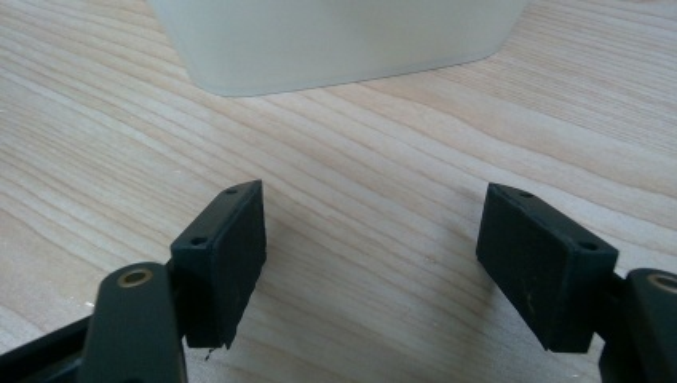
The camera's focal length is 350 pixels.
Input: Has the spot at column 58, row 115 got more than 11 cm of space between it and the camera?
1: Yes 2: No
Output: 1: Yes
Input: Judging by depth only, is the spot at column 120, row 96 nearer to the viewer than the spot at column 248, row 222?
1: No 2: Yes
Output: 1: No
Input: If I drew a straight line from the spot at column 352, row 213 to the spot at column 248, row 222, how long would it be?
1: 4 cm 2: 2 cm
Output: 1: 4 cm
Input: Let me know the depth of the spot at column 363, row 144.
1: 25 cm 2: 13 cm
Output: 2: 13 cm
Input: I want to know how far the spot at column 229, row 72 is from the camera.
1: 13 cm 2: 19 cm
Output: 1: 13 cm
